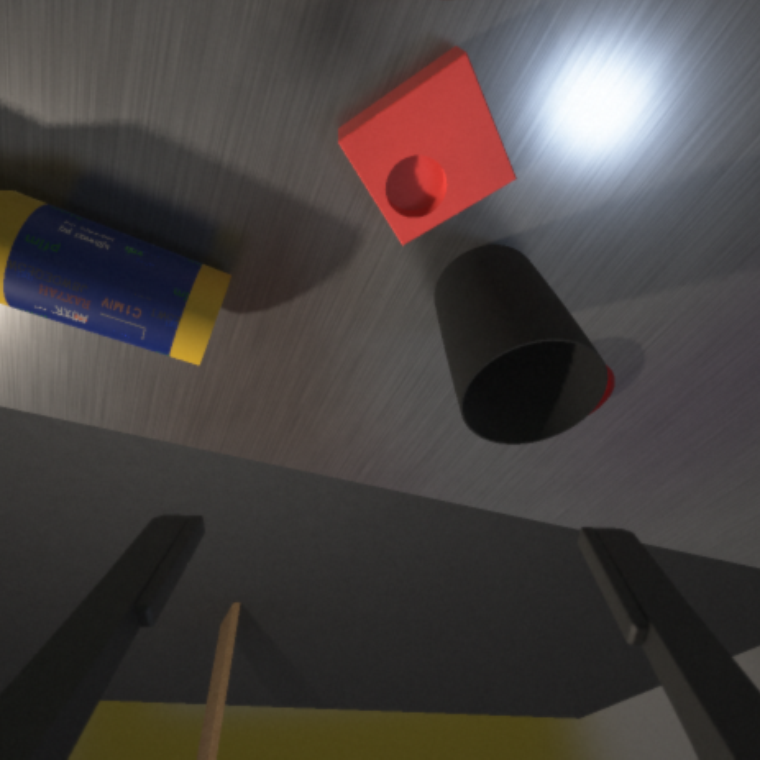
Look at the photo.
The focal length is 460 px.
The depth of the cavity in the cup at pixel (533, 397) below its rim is 88 mm.
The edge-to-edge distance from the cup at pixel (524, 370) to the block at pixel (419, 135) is 32 mm.
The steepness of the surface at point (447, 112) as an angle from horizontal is 0 degrees.
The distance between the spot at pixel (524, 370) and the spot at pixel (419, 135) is 138 mm.
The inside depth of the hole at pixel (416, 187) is 9 mm.
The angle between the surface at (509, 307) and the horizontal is 89 degrees.
